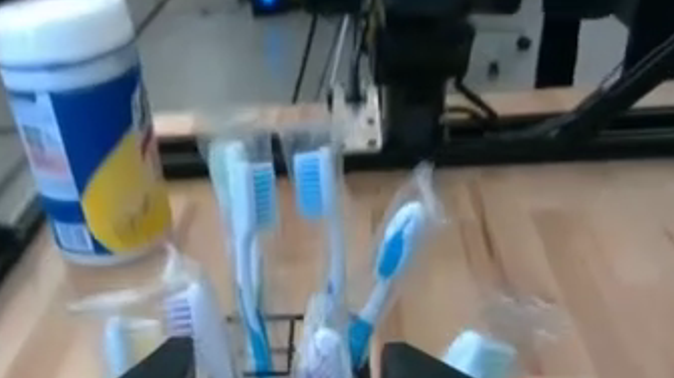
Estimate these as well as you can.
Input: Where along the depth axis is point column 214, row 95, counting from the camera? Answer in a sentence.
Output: Point column 214, row 95 appears at a camera distance of 319.5 cm.
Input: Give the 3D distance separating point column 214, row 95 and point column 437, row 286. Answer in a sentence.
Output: The real-world distance between point column 214, row 95 and point column 437, row 286 is approximately 281.9 cm.
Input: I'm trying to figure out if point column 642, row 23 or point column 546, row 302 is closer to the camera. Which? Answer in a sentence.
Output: Between point column 642, row 23 and point column 546, row 302, the one closer to the camera is point column 546, row 302.
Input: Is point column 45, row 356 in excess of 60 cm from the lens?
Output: No
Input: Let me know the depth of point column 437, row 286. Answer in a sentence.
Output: Along the camera's viewing axis, point column 437, row 286 is 51.1 cm out.
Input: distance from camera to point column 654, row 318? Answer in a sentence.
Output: The distance between the lens and point column 654, row 318 is 47.3 cm.
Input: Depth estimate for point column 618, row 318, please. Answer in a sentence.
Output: The estimated depth of point column 618, row 318 from the camera is 47.4 cm.
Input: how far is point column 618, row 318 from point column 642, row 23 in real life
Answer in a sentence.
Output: Taking depth into account, point column 642, row 23 and point column 618, row 318 are 69.1 cm apart.
